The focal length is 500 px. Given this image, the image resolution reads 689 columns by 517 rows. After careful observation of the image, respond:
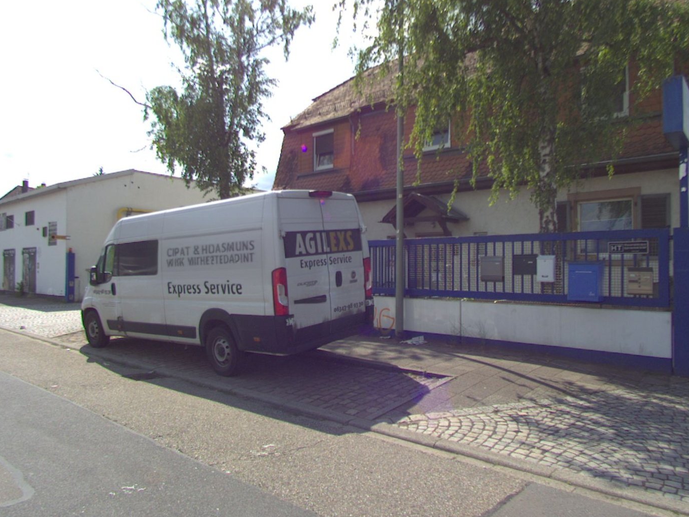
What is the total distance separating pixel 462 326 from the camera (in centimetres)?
875

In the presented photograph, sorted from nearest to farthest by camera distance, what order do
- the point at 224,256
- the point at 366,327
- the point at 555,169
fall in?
the point at 224,256 → the point at 366,327 → the point at 555,169

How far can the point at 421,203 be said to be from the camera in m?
13.3

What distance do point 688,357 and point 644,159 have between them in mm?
5284

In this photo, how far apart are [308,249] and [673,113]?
4724 millimetres

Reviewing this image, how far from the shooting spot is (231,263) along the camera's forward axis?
6869 millimetres

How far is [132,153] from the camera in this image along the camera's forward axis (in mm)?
14246

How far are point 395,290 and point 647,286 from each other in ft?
13.7

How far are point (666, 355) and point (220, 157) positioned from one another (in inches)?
430

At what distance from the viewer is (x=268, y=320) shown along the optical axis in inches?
253

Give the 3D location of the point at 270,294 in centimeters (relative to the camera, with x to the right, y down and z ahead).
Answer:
(-95, 44, 639)

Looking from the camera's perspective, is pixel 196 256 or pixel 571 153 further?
pixel 571 153

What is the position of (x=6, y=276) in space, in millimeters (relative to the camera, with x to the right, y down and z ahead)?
(-17226, 903, 25252)

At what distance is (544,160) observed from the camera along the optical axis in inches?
340

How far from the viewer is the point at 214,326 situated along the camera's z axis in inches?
295

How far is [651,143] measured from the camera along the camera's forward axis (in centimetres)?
1058

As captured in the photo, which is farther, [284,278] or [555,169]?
[555,169]

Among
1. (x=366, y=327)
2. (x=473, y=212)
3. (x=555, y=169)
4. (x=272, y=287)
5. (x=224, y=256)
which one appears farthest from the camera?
(x=473, y=212)

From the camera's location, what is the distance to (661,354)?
681 cm

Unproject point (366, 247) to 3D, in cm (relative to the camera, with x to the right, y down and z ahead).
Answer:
(33, -16, 774)

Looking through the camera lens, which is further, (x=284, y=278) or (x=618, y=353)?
(x=618, y=353)

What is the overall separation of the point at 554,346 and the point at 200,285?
538cm

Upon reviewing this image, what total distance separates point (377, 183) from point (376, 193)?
42cm
